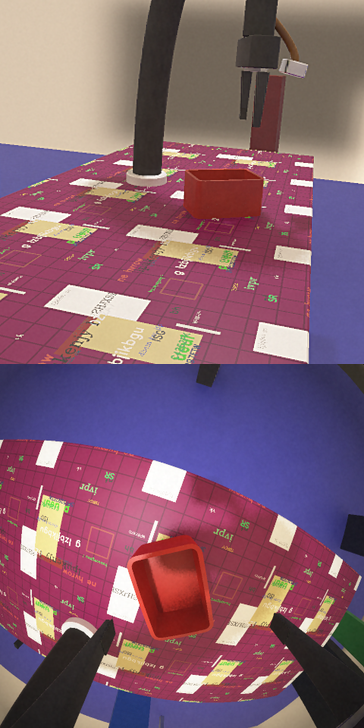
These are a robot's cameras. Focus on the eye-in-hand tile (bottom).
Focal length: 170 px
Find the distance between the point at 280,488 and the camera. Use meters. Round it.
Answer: About 1.18 m
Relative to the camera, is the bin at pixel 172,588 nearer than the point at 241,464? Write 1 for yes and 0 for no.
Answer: 1
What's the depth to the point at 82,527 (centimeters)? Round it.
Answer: About 23 cm
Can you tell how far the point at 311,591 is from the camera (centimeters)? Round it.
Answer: About 30 cm
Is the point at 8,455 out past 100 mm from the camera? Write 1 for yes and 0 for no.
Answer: 1
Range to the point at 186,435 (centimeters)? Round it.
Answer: About 104 cm
